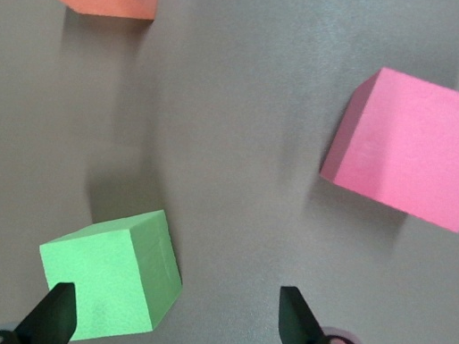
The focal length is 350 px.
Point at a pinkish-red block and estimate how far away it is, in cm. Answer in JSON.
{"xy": [406, 150], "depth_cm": 16.0}
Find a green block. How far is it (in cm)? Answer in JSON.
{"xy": [119, 262], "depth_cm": 19.6}
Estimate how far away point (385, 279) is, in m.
0.22
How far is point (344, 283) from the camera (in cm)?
22.8
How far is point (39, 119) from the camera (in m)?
0.26
